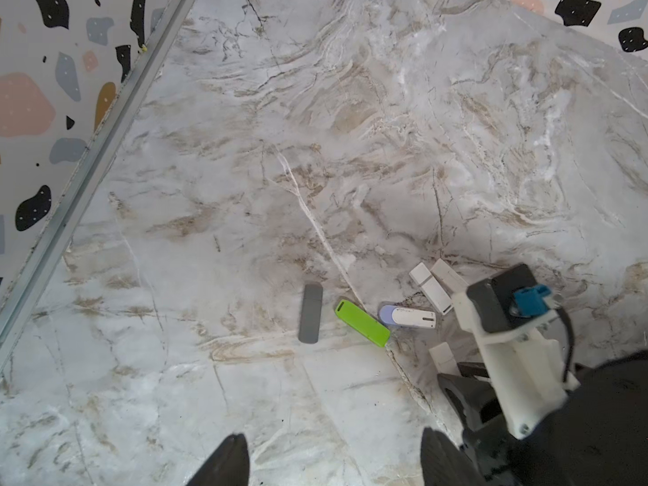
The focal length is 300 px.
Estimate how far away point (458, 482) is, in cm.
7.0
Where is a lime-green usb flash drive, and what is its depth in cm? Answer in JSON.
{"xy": [351, 314], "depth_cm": 29.2}
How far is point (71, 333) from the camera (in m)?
0.263
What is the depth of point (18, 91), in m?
0.265
